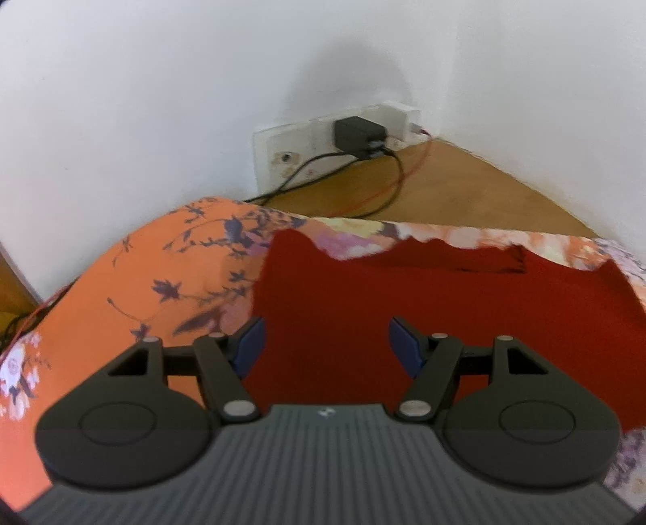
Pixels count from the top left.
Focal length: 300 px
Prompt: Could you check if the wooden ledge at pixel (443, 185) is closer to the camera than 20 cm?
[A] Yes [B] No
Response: B

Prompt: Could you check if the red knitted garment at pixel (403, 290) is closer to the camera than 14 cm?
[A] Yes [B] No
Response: B

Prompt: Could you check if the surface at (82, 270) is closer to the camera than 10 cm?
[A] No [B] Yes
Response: A

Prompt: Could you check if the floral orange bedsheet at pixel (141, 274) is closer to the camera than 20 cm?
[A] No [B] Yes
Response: A

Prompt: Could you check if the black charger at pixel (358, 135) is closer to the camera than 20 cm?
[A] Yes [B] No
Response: B

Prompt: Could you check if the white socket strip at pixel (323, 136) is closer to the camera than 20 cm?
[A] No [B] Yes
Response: A

